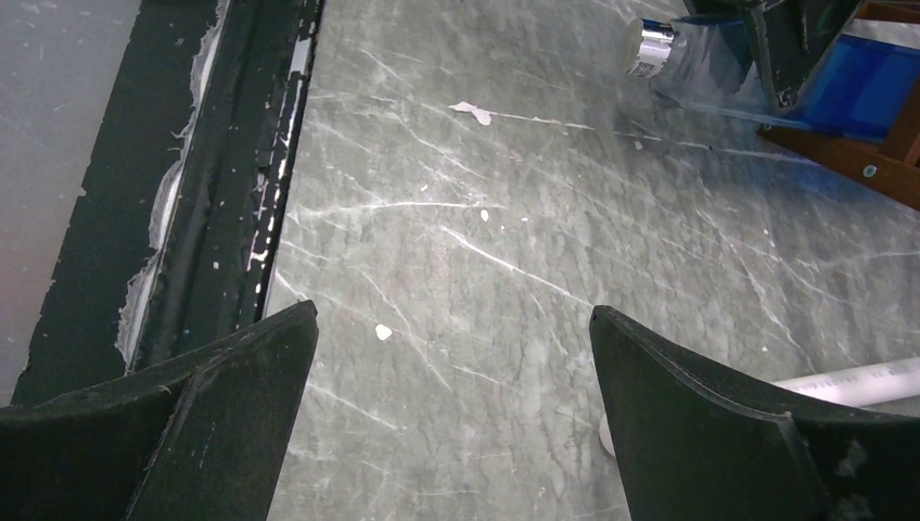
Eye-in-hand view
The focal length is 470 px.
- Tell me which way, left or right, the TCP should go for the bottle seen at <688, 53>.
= right
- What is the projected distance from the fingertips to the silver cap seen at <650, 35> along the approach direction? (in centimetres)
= 21.8
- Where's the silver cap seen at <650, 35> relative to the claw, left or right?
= right
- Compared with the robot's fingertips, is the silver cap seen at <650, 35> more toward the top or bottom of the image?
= top
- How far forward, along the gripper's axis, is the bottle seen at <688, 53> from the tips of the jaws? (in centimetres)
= 21.5
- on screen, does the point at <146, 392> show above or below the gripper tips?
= below
